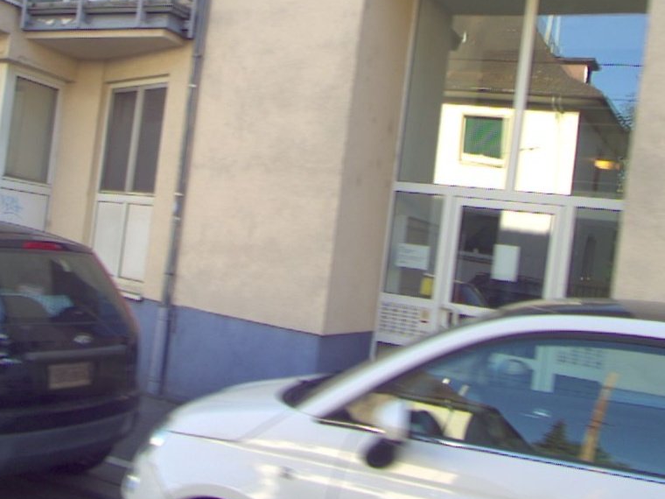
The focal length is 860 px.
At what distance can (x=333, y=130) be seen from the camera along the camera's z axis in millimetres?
7239

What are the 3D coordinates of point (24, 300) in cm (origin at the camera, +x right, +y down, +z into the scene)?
(-160, 26, 432)

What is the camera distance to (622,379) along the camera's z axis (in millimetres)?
2761

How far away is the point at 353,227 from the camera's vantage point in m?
7.55

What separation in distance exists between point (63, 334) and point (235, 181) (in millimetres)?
3740

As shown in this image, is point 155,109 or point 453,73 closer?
point 155,109

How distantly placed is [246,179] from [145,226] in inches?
61.6

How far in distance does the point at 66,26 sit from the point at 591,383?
23.0ft

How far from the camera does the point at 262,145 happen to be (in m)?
7.60

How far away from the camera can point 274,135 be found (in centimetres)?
756

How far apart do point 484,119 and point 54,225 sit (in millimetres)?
6279

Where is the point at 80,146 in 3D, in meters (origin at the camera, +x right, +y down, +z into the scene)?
(-2.85, -1.12, 9.46)

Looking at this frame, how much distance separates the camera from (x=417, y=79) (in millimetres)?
8800

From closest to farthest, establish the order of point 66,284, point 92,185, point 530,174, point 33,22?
point 66,284 < point 33,22 < point 92,185 < point 530,174

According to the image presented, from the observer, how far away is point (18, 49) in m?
8.69

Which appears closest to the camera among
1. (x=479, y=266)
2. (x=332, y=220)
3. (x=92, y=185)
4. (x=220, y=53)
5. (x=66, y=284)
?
(x=66, y=284)

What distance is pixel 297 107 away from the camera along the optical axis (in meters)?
7.44

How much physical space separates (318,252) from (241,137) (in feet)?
4.33

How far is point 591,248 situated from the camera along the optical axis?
1747 cm

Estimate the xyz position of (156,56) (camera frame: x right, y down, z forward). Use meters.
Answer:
(-1.81, -1.90, 8.66)

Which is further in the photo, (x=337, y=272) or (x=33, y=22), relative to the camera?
(x=33, y=22)

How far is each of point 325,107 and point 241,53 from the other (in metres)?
1.08

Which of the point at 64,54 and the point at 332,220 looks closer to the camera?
the point at 332,220
